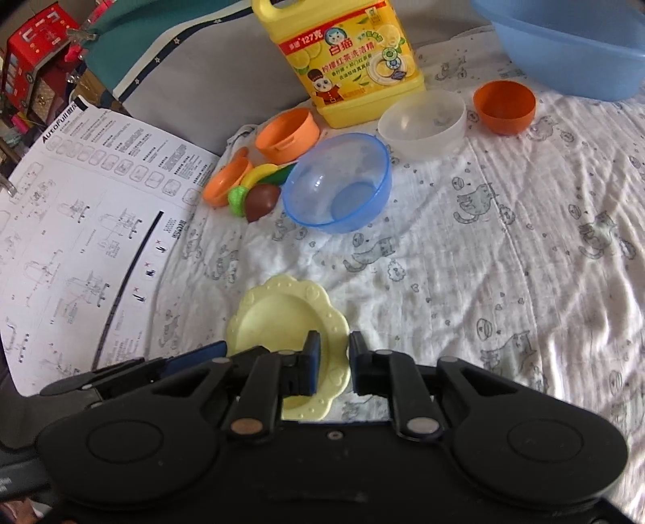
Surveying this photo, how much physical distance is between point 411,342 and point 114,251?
49.7 cm

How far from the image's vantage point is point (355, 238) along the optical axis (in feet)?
0.883

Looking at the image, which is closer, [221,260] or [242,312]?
[242,312]

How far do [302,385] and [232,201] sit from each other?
31.8 cm

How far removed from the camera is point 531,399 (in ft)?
0.186

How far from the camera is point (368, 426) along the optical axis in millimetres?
57

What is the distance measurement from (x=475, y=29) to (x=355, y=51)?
22.8cm

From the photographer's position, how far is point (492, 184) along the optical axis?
22.9 cm

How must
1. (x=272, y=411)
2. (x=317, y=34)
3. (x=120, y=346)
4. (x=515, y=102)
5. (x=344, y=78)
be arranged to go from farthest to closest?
(x=120, y=346) > (x=344, y=78) > (x=317, y=34) > (x=515, y=102) > (x=272, y=411)

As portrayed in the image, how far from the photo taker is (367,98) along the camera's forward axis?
0.331 metres

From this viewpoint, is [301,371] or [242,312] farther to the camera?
[242,312]

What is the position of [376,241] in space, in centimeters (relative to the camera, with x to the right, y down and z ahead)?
(3.7, -2.2, 25.7)

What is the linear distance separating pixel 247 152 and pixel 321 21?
0.915 ft

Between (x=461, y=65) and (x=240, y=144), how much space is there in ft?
1.330

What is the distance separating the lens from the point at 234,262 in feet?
1.114

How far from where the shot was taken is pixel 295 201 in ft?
0.914

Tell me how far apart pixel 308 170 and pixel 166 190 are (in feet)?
1.287

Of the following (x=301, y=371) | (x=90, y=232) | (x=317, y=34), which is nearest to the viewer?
(x=301, y=371)

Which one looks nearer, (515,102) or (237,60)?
(515,102)

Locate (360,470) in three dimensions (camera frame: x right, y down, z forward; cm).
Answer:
(0.5, 3.6, 4.5)

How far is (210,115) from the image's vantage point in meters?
0.547

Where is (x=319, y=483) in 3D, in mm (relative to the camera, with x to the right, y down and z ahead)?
(-2, 37, 41)

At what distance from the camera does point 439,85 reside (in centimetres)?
32.9
